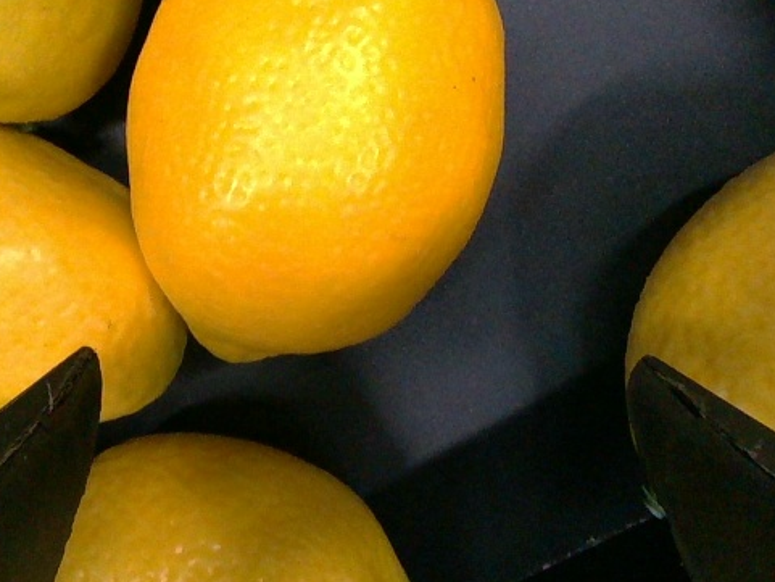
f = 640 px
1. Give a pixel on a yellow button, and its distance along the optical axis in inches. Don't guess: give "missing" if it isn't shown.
missing
